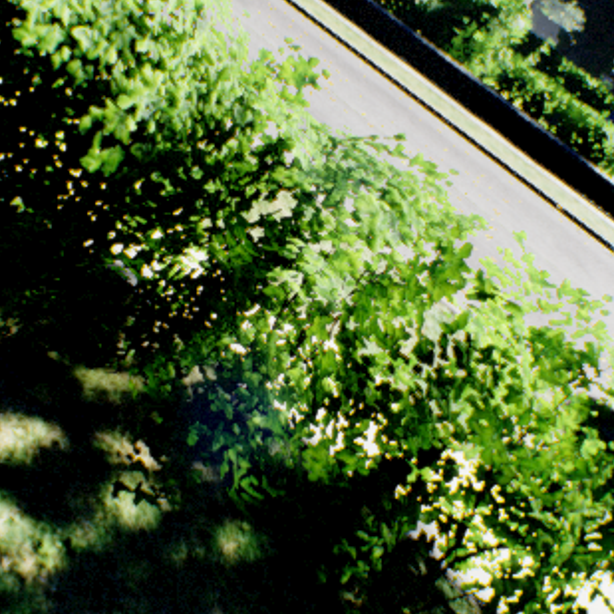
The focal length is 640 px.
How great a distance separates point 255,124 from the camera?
2.92m

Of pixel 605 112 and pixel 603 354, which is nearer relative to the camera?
pixel 603 354

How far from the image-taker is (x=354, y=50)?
14640mm

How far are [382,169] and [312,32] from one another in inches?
506

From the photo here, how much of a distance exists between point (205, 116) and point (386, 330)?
3.61 ft

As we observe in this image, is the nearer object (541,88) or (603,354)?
(603,354)

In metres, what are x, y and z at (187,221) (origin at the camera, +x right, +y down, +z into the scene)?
(-0.51, -0.38, 2.73)

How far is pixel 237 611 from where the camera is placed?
288 centimetres

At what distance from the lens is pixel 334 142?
2532mm

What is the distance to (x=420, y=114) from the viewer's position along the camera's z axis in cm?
1363

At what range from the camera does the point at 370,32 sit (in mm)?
17688

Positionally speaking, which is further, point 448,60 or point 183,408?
point 448,60

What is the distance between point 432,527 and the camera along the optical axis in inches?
152

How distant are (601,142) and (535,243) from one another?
8280mm

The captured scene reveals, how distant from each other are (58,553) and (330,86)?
9.81 metres

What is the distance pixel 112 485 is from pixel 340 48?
523 inches

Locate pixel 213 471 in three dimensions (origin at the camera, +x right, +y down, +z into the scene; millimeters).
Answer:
(-489, 855, 3371)

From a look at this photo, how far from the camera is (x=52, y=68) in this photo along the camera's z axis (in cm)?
246

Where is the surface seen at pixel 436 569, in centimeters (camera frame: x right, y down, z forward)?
(57, 115, 287)

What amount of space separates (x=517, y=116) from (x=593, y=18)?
66.9 meters

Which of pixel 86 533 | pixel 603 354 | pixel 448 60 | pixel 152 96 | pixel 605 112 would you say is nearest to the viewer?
pixel 152 96

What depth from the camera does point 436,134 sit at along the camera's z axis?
13.0m

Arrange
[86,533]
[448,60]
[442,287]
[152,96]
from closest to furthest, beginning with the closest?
[442,287]
[152,96]
[86,533]
[448,60]
